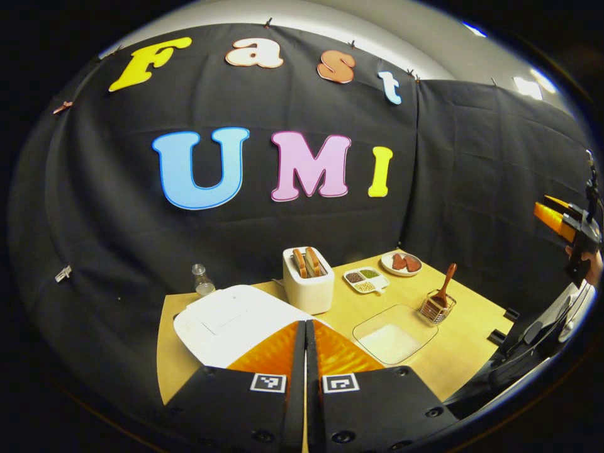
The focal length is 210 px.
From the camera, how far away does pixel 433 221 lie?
1.01 m

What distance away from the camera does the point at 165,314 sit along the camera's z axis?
1.700ft

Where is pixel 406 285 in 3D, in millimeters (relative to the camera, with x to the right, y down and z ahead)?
(417, 268, 697)

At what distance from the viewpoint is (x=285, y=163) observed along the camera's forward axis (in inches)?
25.36

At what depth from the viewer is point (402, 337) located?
0.44 m

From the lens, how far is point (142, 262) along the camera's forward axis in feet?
1.81

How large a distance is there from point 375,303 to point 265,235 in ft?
1.55

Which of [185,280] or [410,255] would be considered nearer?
[185,280]

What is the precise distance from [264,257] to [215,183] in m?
0.35

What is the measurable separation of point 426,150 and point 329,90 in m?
0.63

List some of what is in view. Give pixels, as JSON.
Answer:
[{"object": "cooker", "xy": [232, 321]}]

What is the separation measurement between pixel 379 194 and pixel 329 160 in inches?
11.70

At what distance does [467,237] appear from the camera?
0.89 m

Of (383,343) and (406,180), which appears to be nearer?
(383,343)

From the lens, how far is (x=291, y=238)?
74.3 centimetres

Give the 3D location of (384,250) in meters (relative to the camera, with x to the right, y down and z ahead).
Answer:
(0.421, 0.138, 0.957)

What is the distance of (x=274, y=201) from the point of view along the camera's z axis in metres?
0.68

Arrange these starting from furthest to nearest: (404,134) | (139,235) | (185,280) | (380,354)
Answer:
(404,134) → (185,280) → (139,235) → (380,354)
